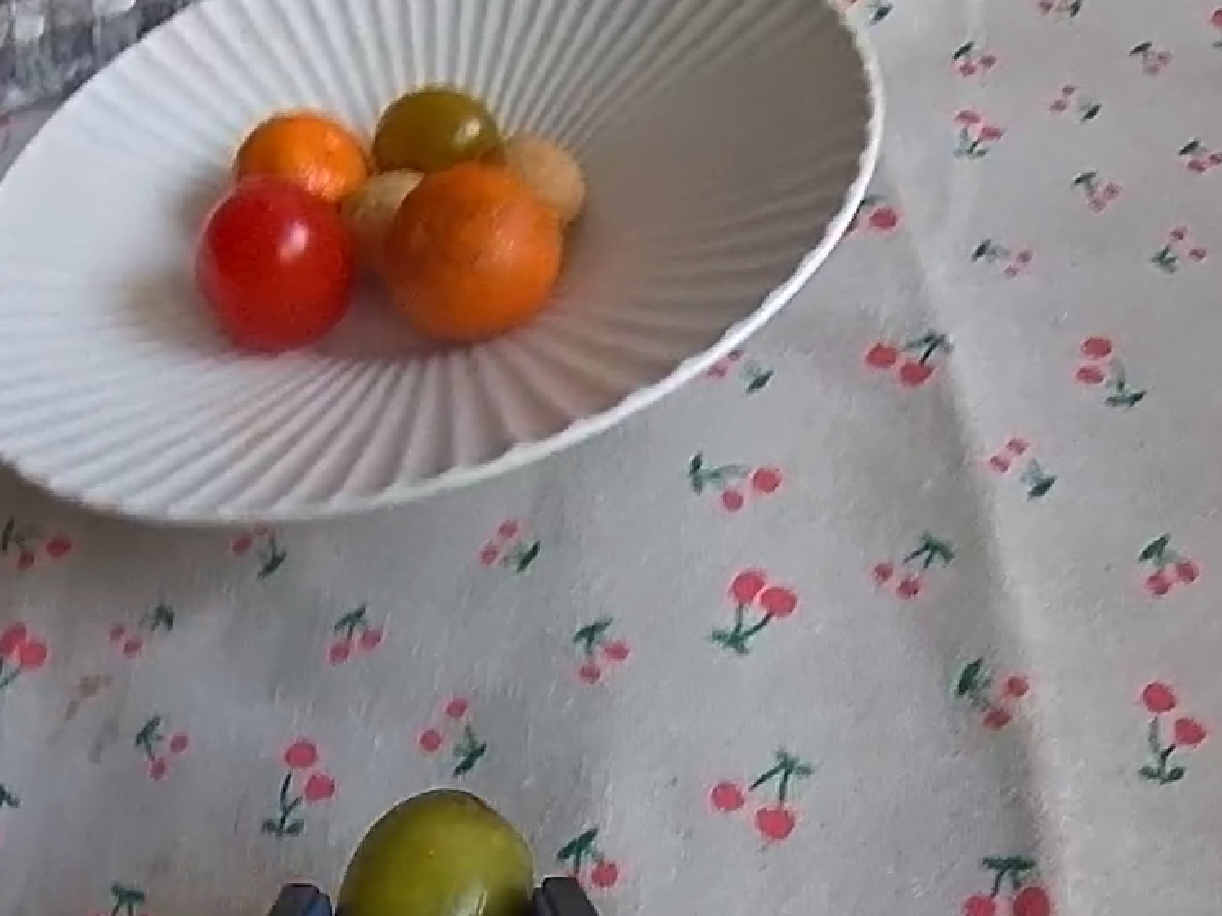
Prompt: Once the picture is rotated 180 degrees, which would have the larger top-origin y pixel value, the red tomato near (275, 262) or the green fruit near (435, 913)?
Response: the red tomato

Prompt: To spot the red tomato near (275, 262) near the beginning of an edge-to-edge sweep of the photo, should the sweep begin at the left or right edge?
Response: left

